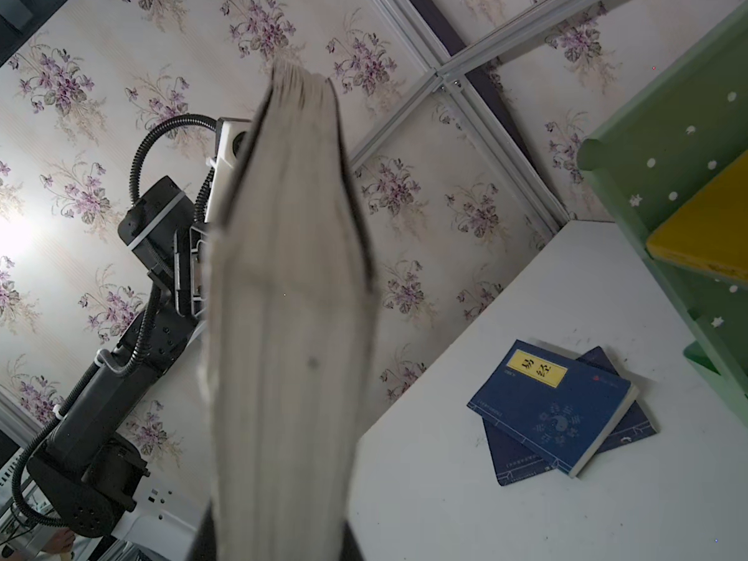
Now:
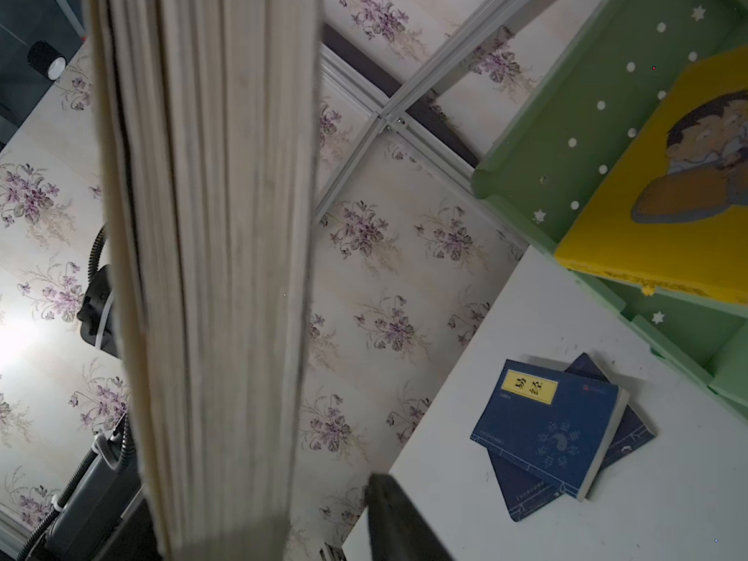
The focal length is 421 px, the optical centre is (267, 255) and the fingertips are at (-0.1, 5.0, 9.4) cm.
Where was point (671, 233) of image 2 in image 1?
out of view
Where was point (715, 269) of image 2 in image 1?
out of view
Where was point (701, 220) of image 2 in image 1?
out of view
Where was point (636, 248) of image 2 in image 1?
out of view
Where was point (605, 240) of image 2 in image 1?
[714, 234]
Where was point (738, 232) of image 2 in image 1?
out of view
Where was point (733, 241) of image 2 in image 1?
out of view
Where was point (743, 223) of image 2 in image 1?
out of view
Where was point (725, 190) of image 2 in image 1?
out of view
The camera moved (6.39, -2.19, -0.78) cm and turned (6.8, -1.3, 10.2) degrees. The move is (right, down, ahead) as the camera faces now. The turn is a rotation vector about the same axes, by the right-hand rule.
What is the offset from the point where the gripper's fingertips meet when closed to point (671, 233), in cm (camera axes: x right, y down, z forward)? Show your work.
In image 1: out of view, so can't triangulate
Estimated depth: about 21.7 cm
Right of the camera = (x - centre x) * depth / focal length = (671 - 267) * 21.7 / 421 = 20.8 cm
Down from the camera = (y - centre y) * depth / focal length = (233 - 255) * 21.7 / 421 = -1.1 cm
From the fingertips = (right, down, depth) - fingertips = (20.8, -1.1, 21.7) - (-0.1, 5.0, 9.4) = (20.9, -6.1, 12.3) cm
Would the fingertips close on that exact spot? no
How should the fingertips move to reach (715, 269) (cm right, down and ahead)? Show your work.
In image 1: out of view, so can't triangulate
Estimated depth: about 18.7 cm
Right of the camera = (x - centre x) * depth / focal length = (715 - 267) * 18.7 / 421 = 19.9 cm
Down from the camera = (y - centre y) * depth / focal length = (269 - 255) * 18.7 / 421 = 0.6 cm
From the fingertips = (right, down, depth) - fingertips = (19.9, 0.6, 18.7) - (-0.1, 5.0, 9.4) = (20.0, -4.4, 9.3) cm
Would the fingertips close on that exact spot? no
